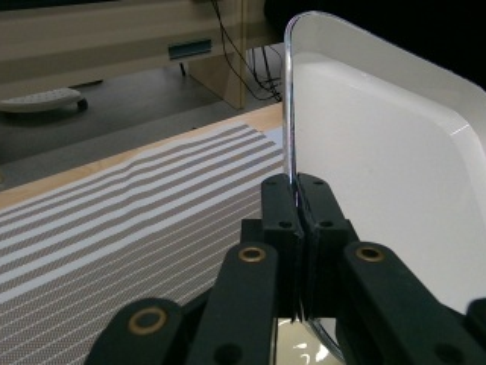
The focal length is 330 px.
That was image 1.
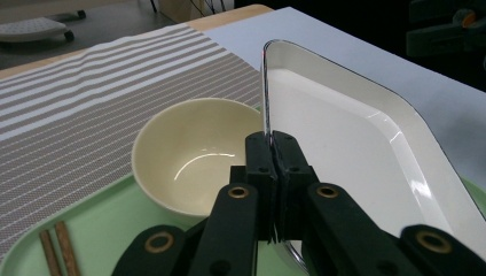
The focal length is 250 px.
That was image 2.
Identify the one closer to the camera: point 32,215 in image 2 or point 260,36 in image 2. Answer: Point 32,215 in image 2
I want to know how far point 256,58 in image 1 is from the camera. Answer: 1874 mm
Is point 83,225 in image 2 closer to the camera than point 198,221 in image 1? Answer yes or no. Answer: Yes
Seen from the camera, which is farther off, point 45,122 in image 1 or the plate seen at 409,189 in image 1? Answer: Point 45,122 in image 1
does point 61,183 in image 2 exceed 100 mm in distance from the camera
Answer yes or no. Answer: Yes
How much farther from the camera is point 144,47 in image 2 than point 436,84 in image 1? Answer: 180 mm
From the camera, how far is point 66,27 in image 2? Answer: 1512 mm
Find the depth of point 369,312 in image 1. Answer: 58 mm
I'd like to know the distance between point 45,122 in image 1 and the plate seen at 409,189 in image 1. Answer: 1841 mm
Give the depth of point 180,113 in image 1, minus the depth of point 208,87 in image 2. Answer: 1394 mm
